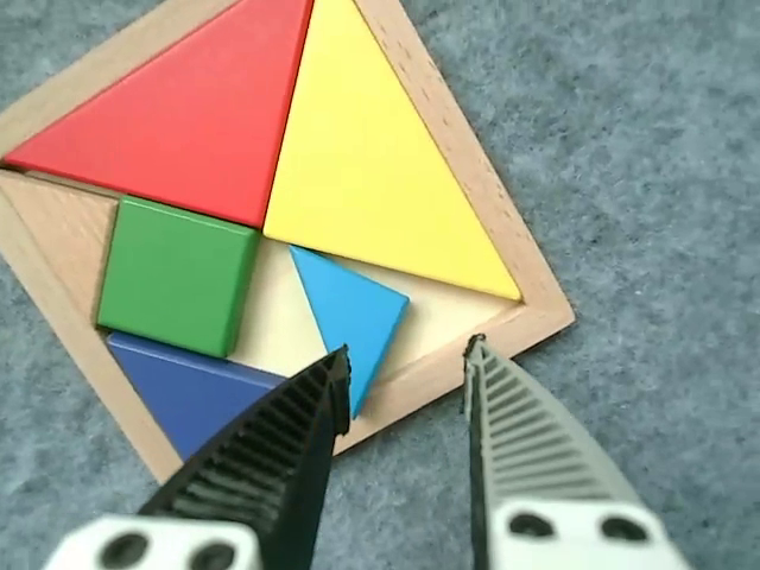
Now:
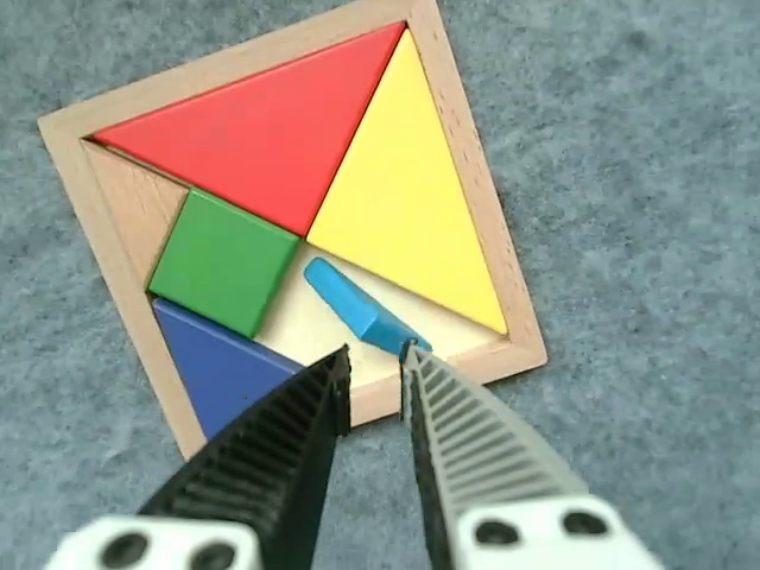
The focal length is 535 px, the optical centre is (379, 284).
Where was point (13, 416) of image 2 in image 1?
out of view
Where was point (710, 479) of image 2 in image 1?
[719, 408]
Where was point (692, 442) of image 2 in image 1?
[688, 366]
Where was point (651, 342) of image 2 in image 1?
[613, 252]
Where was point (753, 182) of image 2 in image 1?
[702, 31]
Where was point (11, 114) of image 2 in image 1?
out of view
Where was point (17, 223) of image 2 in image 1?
out of view
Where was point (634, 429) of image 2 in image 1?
[613, 361]
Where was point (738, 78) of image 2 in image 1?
out of view
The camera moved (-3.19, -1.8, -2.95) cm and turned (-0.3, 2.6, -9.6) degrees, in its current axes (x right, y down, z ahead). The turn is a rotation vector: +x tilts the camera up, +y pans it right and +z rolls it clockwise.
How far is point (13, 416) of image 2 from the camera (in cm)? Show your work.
In image 1: out of view, so can't triangulate
Depth by eye ~ 18.1 cm
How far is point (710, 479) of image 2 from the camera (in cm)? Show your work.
In image 1: (719, 408)
Lens distortion: small
Without the rotation = (719, 408) rotated by (0.3, -2.6, 9.6) degrees = (661, 453)
Disparity in x = 661 - 710 = -49 px
Pixels from centre = 661 - 379 = 282 px
Depth = (focal length * move right - pixels from centre * move ahead) / disparity = (535 * (-3.19) - 282 * (-2.95)) / (-49) = (-1706.65 - (-831.9)) / (-49) = -874.75 / (-49) = 17.9 cm
